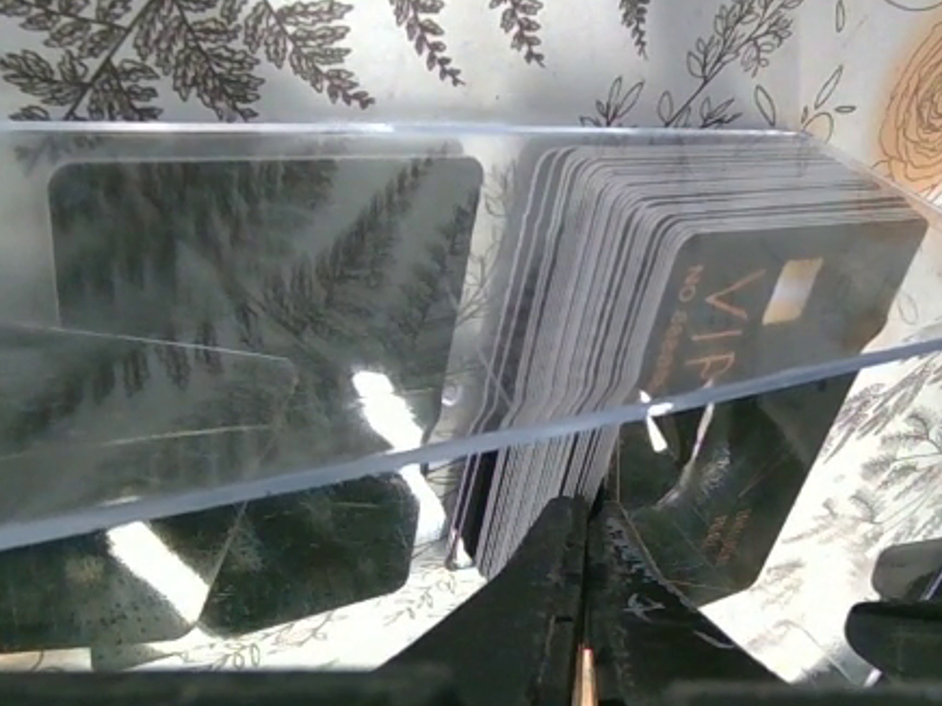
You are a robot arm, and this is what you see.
fingertips—the black credit cards at <694, 226> distance (cm)?
5 cm
